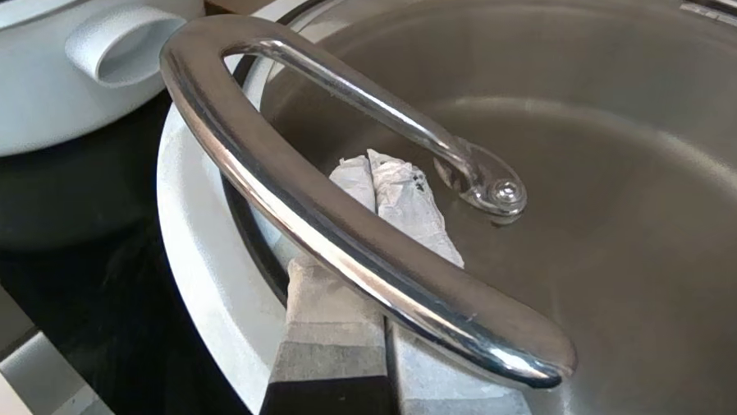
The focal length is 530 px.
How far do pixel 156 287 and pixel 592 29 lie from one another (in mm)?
309

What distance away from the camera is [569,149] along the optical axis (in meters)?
0.32

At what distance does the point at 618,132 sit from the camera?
32.7 cm

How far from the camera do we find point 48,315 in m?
0.30

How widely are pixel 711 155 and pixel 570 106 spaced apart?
0.08 m

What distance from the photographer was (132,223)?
0.36 m

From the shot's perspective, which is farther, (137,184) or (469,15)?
(137,184)

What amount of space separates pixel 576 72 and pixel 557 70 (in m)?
0.01

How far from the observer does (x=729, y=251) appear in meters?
0.28

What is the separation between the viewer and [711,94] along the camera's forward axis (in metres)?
0.31

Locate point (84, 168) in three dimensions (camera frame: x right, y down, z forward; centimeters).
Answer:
(-22.4, -3.1, 39.7)

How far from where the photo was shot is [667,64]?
31.5 cm

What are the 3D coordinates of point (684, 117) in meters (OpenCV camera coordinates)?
(0.182, -0.052, 0.316)

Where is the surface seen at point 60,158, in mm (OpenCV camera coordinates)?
(-248, -39, 403)

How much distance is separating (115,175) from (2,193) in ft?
0.27

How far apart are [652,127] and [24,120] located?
1.411ft

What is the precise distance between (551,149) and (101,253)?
0.971ft

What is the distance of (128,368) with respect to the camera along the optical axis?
0.935ft

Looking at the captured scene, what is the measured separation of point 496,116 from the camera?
12.96 inches
